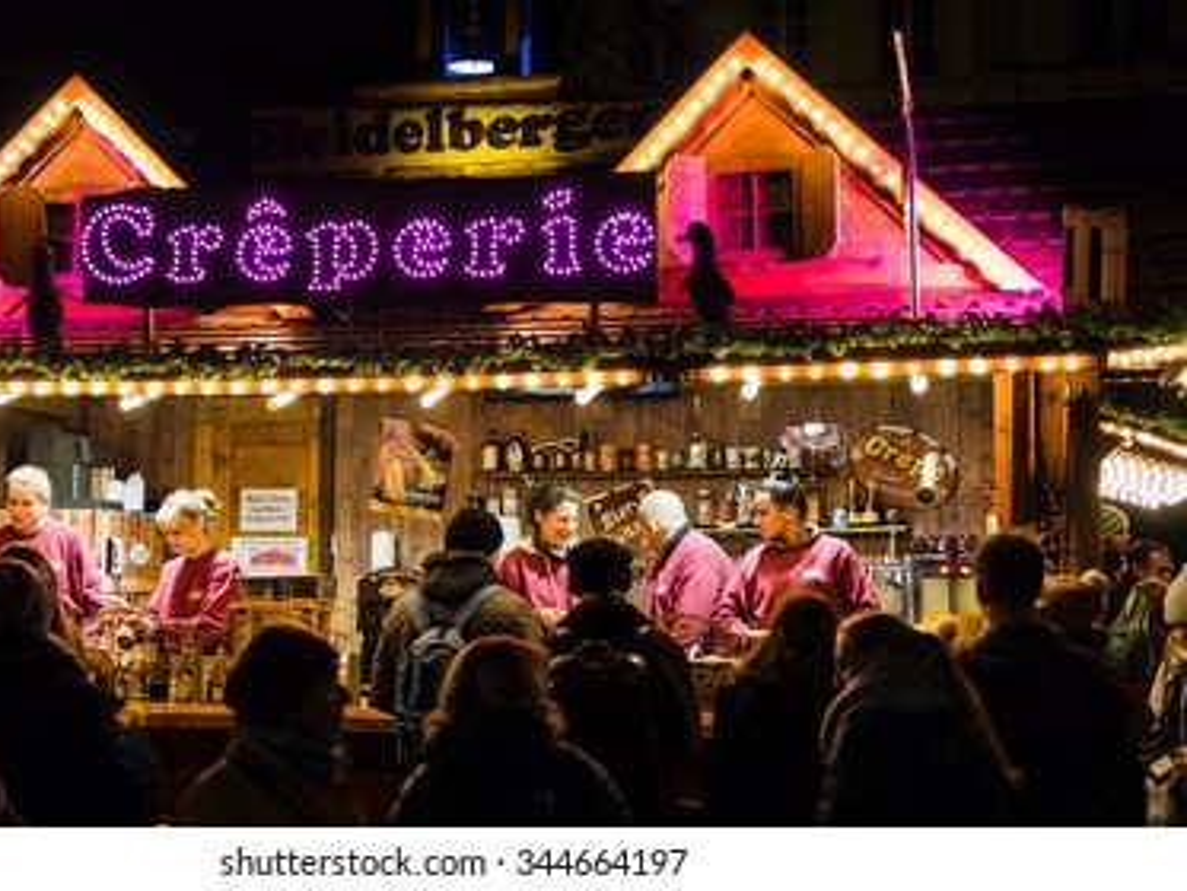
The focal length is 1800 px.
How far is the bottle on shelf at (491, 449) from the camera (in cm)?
1488.3
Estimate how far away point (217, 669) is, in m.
10.617
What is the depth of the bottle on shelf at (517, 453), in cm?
1485.2
